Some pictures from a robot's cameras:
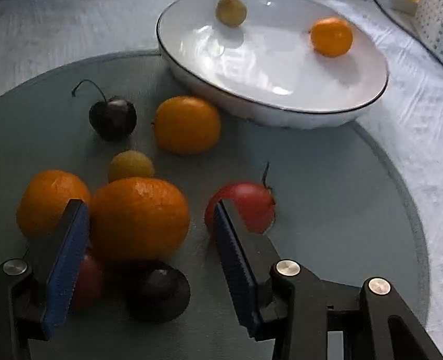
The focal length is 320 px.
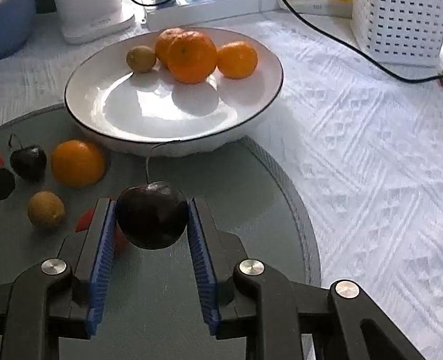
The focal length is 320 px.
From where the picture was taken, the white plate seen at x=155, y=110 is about 25 cm away.
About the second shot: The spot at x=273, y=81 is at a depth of 24 cm.
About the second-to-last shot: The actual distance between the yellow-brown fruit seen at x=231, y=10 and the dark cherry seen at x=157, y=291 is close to 23 cm.
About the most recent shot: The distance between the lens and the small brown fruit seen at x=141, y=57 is 27 cm.
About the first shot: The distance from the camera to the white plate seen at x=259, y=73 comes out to 22 cm.
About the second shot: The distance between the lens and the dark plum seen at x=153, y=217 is 11 cm.
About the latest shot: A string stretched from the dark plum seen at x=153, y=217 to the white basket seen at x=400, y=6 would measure 29 cm.
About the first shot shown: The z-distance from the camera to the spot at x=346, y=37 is 23 cm.
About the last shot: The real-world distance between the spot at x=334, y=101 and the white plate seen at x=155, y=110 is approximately 15 cm.
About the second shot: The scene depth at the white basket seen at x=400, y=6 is 24 cm.
